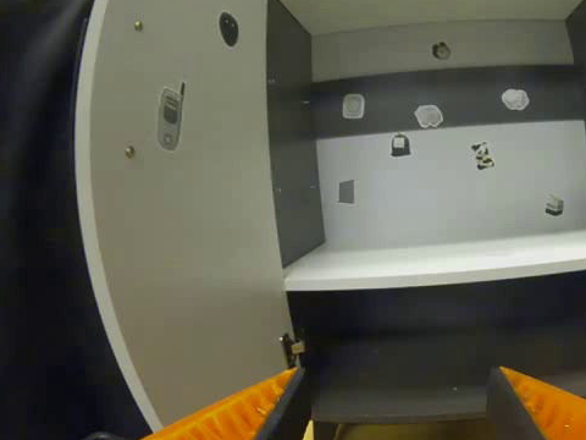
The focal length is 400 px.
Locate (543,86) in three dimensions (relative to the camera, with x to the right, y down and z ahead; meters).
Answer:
(0.423, -0.269, 0.537)

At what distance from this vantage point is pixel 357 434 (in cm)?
52.8

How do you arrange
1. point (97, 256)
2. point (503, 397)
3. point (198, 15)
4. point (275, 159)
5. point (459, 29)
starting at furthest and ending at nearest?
point (459, 29)
point (275, 159)
point (198, 15)
point (97, 256)
point (503, 397)

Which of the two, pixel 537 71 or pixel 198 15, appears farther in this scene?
pixel 537 71

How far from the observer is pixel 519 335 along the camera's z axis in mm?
527

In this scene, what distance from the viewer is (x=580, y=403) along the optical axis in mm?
88

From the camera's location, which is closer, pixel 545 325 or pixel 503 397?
pixel 503 397

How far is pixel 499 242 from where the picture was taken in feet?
1.681

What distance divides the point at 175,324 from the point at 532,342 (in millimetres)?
523

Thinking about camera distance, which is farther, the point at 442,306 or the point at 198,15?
the point at 442,306

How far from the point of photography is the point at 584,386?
1.123ft

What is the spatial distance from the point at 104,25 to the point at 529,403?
29.0 cm

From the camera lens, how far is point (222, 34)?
0.325 meters

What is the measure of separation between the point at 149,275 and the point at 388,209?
1.633ft

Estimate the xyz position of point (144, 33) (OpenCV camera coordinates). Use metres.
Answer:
(-0.109, -0.136, 0.223)

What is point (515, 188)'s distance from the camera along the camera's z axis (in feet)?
1.914

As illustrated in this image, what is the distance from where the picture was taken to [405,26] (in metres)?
0.597

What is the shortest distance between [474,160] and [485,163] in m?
0.020

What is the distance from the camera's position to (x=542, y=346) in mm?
472

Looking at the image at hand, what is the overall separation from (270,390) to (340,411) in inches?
14.21

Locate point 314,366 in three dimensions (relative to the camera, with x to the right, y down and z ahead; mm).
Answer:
(22, 250, 555)

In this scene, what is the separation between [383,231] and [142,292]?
1.667 feet

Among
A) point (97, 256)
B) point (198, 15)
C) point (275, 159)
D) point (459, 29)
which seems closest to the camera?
point (97, 256)
